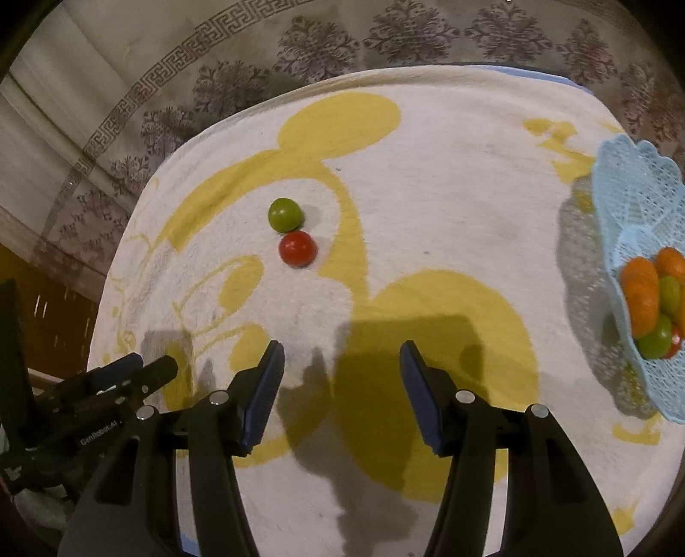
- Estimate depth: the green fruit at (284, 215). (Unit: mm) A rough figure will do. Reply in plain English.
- From the lens, the green fruit at (284, 215) is about 208 mm away.
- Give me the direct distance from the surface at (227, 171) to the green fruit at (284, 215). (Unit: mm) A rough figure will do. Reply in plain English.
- Measured point to point, the surface at (227, 171) and the green fruit at (284, 215) are 149 mm apart.
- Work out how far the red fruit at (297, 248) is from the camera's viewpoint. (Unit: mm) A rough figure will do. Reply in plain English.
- The z-distance from the camera to the red fruit at (297, 248) is 194 mm.
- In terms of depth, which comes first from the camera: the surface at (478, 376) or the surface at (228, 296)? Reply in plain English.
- Between the surface at (478, 376) and the surface at (228, 296), the one that comes first in depth is the surface at (478, 376).
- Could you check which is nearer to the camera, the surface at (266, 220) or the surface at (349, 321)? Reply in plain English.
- Looking at the surface at (266, 220) and the surface at (349, 321), the camera sits closer to the surface at (349, 321).
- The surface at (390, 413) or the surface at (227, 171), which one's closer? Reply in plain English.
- Of the surface at (227, 171) and the surface at (390, 413), nearest the camera position is the surface at (390, 413).
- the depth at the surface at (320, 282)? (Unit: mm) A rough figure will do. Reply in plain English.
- Measured from the camera, the surface at (320, 282) is 199 mm away.
